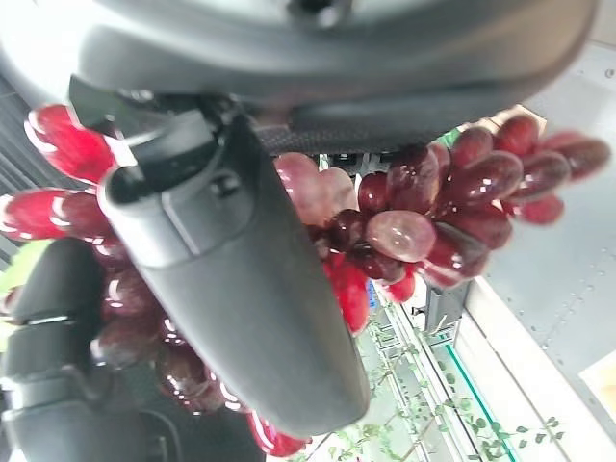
Relative to the camera, pixel (x=599, y=252) sits at a depth of 18.2 inches.
distance from pixel (x=80, y=17) to pixel (x=427, y=102) is roughly 2.4 inches
Of pixel (x=433, y=135) and pixel (x=427, y=102), the camera is farther from pixel (x=433, y=135).
